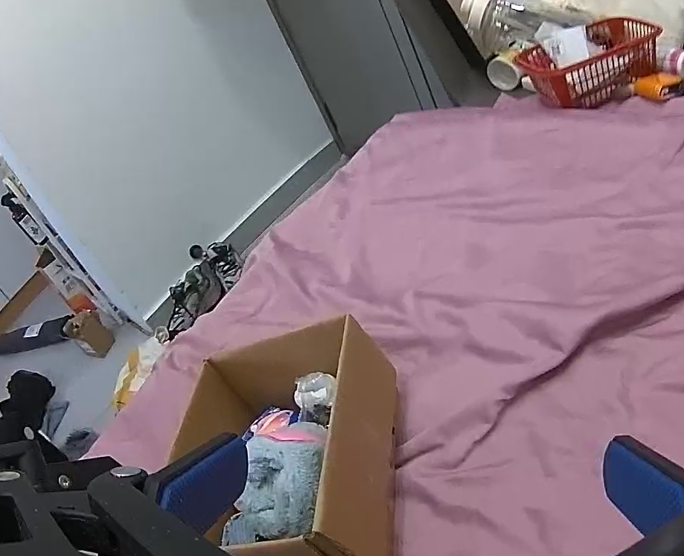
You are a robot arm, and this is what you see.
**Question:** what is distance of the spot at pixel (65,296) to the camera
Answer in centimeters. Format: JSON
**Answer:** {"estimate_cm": 190.2}

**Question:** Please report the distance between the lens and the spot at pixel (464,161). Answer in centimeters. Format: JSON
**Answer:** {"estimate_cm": 69.4}

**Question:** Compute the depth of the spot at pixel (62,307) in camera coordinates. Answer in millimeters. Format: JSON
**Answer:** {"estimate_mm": 2133}

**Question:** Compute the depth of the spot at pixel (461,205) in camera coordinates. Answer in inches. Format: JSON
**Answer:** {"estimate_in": 24.9}

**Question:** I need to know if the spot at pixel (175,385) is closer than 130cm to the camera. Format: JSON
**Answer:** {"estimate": true}

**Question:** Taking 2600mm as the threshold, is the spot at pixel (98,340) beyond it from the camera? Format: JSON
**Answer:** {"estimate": false}

